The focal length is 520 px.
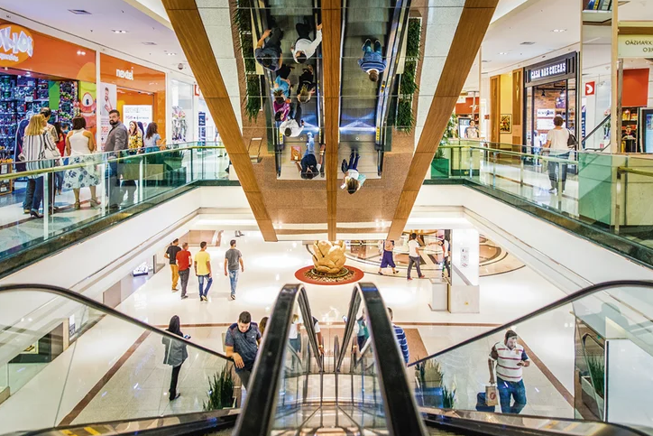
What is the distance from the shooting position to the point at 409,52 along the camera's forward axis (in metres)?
6.17

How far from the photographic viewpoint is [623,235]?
18.8ft

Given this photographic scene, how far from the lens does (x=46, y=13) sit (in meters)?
11.1

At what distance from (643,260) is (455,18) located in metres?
3.13

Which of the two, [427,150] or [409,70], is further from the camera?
[427,150]

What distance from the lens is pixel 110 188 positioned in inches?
304

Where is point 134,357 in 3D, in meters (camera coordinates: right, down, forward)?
(-1.81, 1.32, 4.88)

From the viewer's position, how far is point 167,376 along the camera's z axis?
5.03m

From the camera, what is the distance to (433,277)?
654 inches

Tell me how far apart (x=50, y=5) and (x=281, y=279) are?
9289 mm

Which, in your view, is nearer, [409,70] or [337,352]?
[409,70]

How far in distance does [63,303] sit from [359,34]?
4.38 m

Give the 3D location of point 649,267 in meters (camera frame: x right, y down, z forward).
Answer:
(3.23, 0.50, 5.14)

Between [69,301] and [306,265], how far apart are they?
14.3 m

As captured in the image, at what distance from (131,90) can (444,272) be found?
13049mm

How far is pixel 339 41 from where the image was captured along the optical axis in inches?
212

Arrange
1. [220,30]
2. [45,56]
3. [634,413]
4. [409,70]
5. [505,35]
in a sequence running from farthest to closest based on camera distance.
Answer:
[505,35]
[45,56]
[409,70]
[220,30]
[634,413]

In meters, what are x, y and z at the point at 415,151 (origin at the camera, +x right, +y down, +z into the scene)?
(1.37, -1.03, 7.93)

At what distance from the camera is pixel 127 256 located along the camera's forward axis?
8.15 meters

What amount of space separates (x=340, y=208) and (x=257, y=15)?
536 cm

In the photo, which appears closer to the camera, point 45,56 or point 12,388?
point 12,388

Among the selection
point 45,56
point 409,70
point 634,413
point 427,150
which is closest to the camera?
point 634,413

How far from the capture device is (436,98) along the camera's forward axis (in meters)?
6.47
